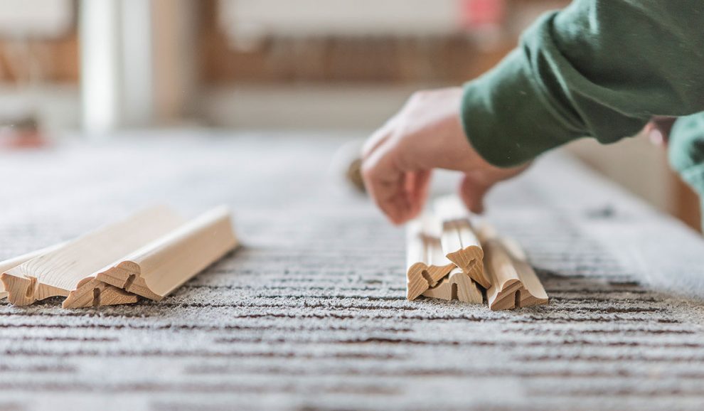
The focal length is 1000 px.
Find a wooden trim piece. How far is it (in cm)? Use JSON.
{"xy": [174, 256], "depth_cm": 77.0}
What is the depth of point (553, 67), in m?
0.73
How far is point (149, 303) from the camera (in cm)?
71.4
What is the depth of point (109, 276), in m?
0.70
